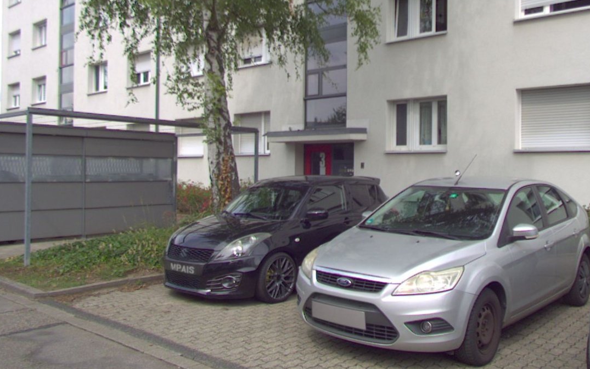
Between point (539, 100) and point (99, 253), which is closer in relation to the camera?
point (99, 253)

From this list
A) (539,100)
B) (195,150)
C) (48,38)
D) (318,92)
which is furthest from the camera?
(48,38)

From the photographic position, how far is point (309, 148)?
52.8 ft

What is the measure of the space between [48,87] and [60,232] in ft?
60.9

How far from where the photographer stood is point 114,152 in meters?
12.4

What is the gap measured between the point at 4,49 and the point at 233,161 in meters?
28.3

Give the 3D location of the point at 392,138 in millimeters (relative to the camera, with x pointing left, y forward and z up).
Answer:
(-2506, 13885, 1149)

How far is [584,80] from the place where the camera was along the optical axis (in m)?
10.4

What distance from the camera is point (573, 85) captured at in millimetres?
10736

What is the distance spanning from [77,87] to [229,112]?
19176 mm

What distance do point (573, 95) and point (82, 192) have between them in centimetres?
1041

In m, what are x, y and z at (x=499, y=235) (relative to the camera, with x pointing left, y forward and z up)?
(-1.77, 4.63, -0.43)

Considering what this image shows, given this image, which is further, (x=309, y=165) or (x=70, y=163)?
(x=309, y=165)

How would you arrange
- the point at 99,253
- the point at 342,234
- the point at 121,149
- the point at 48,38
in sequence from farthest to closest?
the point at 48,38 > the point at 121,149 > the point at 99,253 > the point at 342,234

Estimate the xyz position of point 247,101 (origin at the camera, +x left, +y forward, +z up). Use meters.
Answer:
(1.46, 17.40, 2.55)

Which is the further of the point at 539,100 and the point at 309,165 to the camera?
the point at 309,165

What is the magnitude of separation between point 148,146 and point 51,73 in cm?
1739

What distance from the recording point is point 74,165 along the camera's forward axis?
38.8 feet

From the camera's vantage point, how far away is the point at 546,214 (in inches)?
218

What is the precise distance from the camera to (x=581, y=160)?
1046 centimetres

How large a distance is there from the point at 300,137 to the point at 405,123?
2868 millimetres

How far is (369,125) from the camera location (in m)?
14.1

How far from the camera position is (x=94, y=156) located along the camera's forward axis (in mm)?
12105
